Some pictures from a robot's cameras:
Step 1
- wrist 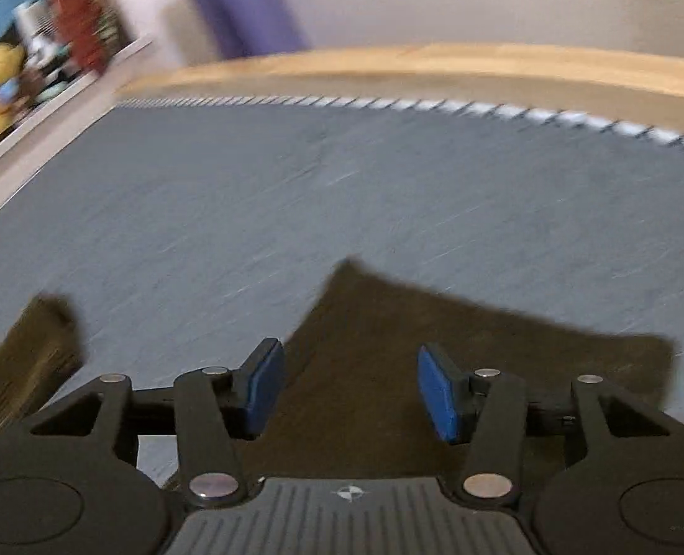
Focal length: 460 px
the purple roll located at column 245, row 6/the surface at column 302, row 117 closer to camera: The surface at column 302, row 117.
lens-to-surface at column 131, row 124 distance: 987 mm.
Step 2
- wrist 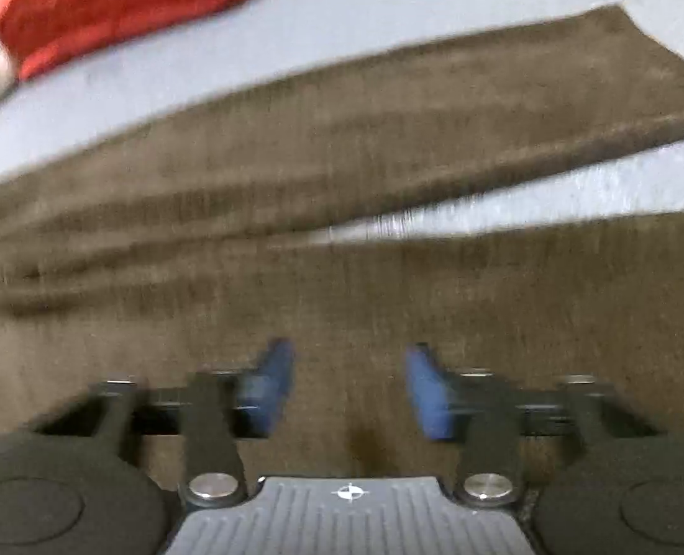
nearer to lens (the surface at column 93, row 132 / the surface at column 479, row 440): The surface at column 479, row 440.
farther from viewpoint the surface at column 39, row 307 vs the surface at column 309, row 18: The surface at column 309, row 18.
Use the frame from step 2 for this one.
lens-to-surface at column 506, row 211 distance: 320 mm.
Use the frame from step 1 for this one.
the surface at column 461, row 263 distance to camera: 341 mm.
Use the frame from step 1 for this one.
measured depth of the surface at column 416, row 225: 390 mm.
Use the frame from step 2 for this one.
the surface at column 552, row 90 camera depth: 377 mm.
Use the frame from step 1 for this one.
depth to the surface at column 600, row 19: 594 mm.
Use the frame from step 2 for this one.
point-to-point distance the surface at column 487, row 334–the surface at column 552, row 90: 268 mm.
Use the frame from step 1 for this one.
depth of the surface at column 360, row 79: 572 mm.
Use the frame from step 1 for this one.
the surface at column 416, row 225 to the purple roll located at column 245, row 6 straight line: 873 mm.
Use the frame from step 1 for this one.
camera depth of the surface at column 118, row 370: 417 mm.
